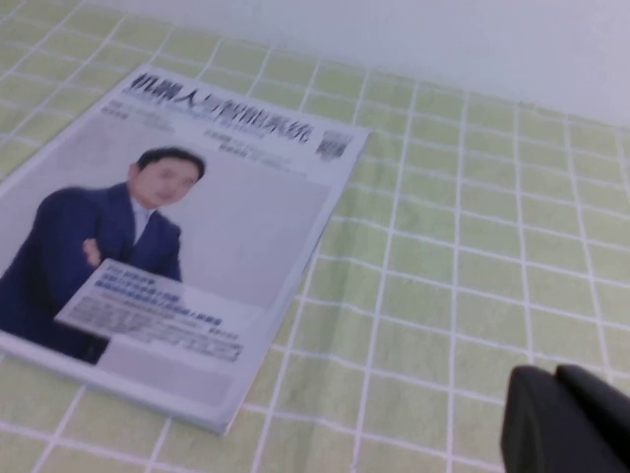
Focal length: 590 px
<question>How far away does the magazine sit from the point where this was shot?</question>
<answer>About 0.383m.</answer>
